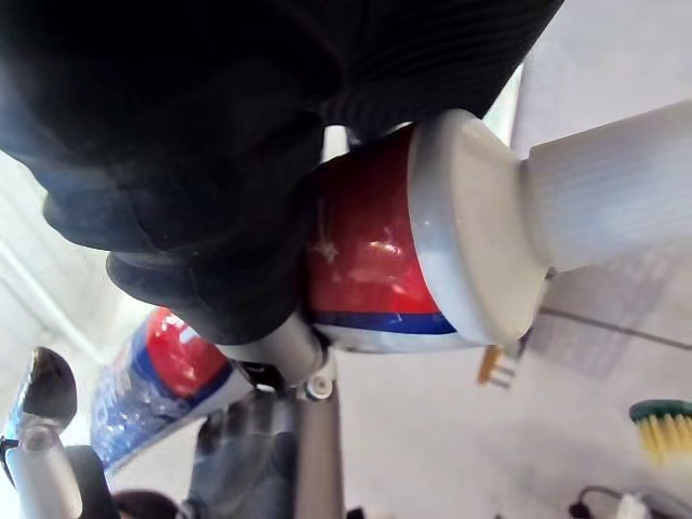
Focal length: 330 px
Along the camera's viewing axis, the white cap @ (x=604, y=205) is 2.6 inches out.
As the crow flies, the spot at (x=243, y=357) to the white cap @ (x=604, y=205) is 3.5 inches.
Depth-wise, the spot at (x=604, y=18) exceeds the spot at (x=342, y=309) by 8.9 inches.
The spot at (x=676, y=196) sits 2.4 inches from the camera.
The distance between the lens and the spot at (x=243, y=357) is 3.3 inches.
